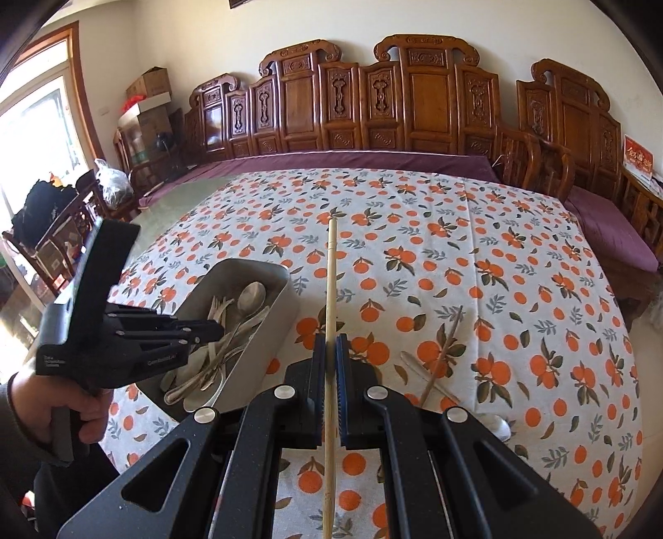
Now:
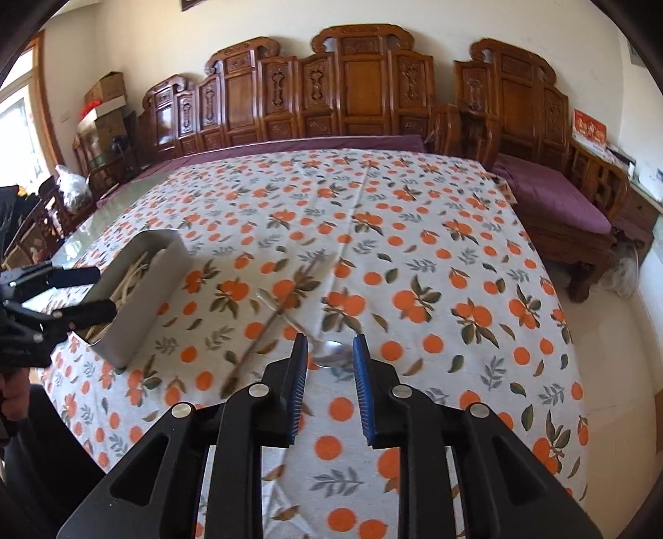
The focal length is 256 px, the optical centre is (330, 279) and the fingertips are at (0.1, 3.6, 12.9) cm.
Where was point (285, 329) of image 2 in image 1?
[441, 401]
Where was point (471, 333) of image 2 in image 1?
[583, 395]
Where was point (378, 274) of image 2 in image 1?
[514, 337]
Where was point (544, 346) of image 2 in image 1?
[624, 401]
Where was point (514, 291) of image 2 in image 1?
[607, 351]
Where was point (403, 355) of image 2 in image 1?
[541, 420]
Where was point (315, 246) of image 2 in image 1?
[449, 299]
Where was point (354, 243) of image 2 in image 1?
[485, 298]
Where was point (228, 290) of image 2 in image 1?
[362, 350]
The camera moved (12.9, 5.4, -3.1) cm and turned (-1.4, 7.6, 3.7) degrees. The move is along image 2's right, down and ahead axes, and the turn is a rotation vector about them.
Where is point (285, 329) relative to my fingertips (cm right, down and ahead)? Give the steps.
Match in image 1: (441, 401)
Lens distortion: too large to triangulate
Depth ≈ 25.1 cm
Right of the camera = (x - centre x) * depth / focal length = (285 - 330) * 25.1 / 256 = -4.4 cm
Down from the camera = (y - centre y) * depth / focal length = (329 - 279) * 25.1 / 256 = 4.9 cm
Offset = (right, down, depth) - fingertips = (-4.4, 4.9, 25.1) - (0.1, 3.6, 12.9) = (-4.5, 1.3, 12.2) cm
If I closed now, would that point be between the fingertips? no
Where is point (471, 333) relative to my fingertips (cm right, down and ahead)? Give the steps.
Match in image 1: (583, 395)
Lens distortion: too large to triangulate
Depth ≈ 22.4 cm
Right of the camera ≈ 14.2 cm
Down from the camera ≈ 5.4 cm
Offset = (right, down, depth) - fingertips = (14.2, 5.4, 22.4) - (0.1, 3.6, 12.9) = (14.1, 1.8, 9.5) cm
If I closed now, would that point be between the fingertips? no
